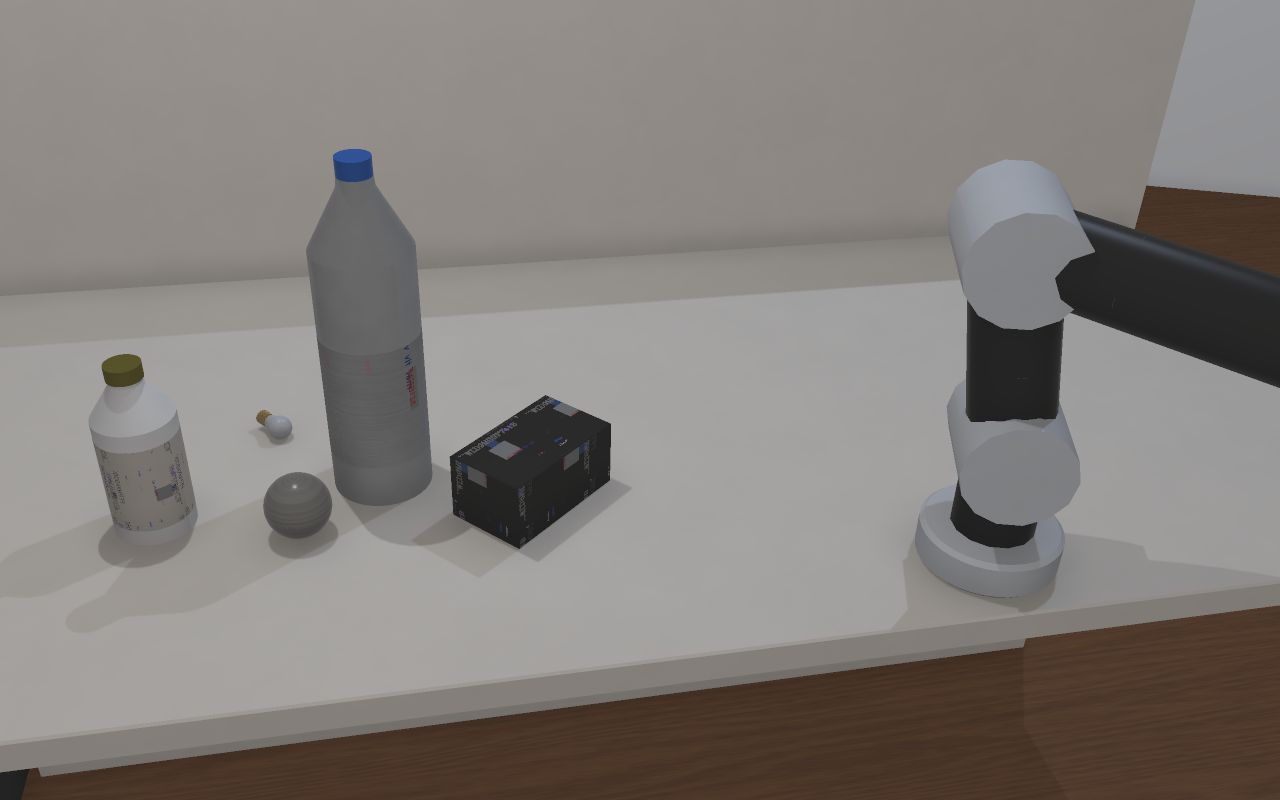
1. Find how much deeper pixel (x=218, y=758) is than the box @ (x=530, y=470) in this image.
Roughly 79.5 centimeters.
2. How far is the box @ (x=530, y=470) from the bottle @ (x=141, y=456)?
Approximately 31.4 centimeters.
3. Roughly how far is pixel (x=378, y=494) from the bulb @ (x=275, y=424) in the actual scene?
Straight line: 14.9 centimeters.
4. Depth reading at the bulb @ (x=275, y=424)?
Its depth is about 117.1 centimeters.
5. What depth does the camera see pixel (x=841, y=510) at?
Its depth is about 111.8 centimeters.
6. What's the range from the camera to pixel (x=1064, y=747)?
I'd estimate 190.9 centimeters.
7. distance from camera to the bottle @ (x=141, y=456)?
Roughly 100.1 centimeters from the viewpoint.
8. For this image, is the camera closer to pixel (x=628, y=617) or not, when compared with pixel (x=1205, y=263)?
Nope
